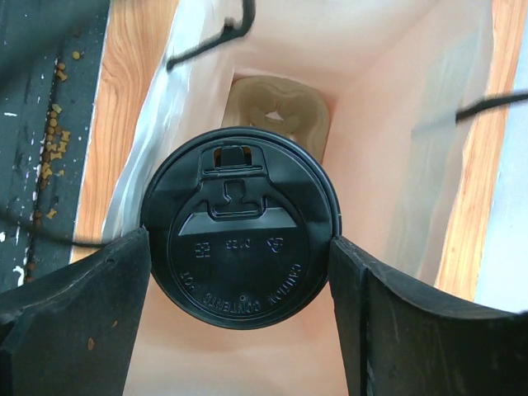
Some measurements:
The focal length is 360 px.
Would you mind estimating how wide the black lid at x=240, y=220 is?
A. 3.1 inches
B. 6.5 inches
A
